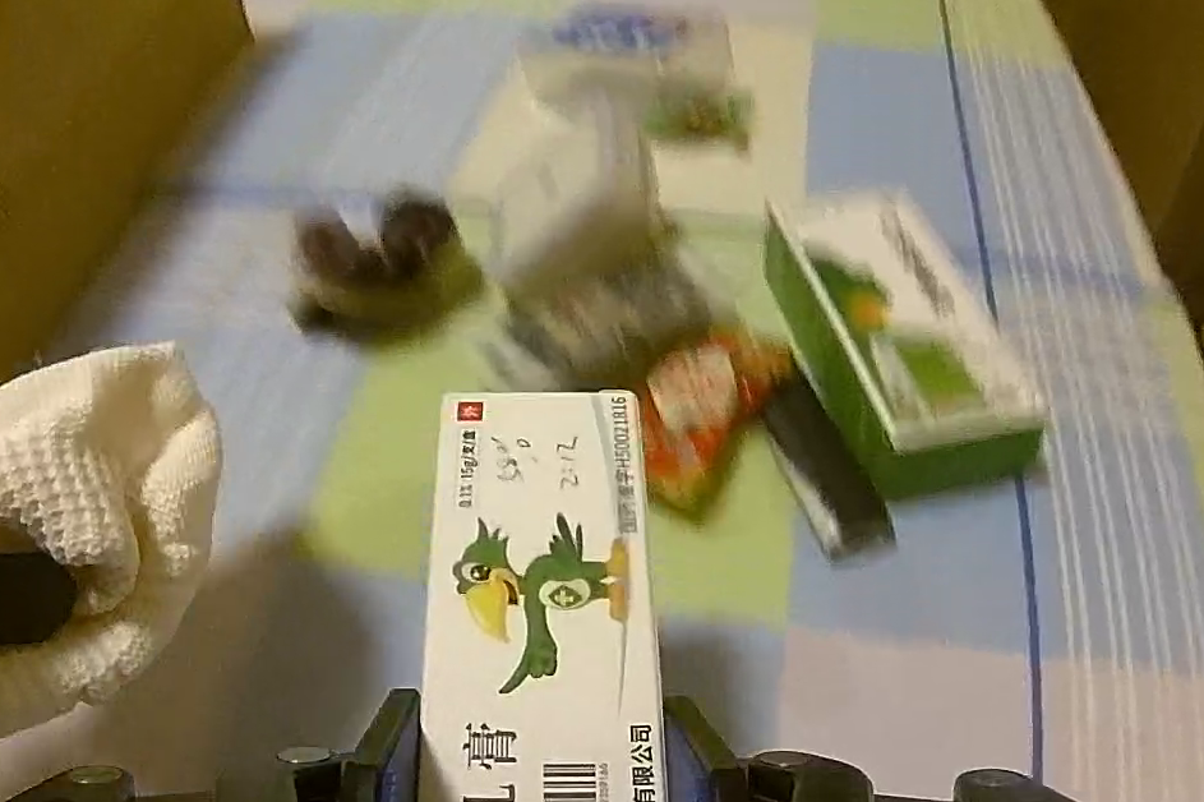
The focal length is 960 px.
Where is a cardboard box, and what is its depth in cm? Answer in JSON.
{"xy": [539, 800], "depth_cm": 12.3}
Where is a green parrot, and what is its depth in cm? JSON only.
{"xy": [489, 586], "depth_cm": 14.2}
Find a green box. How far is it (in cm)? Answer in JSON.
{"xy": [908, 362], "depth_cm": 27.7}
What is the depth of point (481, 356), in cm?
33.1
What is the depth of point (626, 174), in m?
0.303
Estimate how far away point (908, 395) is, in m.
0.268
